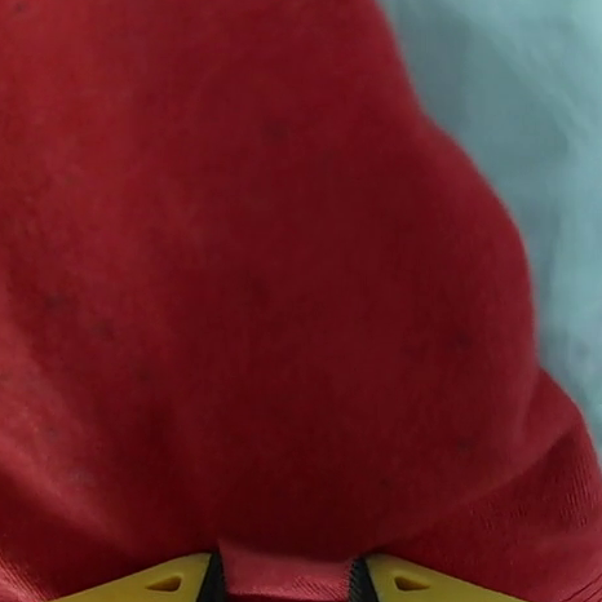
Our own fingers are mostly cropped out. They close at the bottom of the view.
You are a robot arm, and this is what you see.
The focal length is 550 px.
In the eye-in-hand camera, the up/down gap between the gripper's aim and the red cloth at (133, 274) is 0.057m up.
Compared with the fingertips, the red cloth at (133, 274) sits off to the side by 0.022m left.
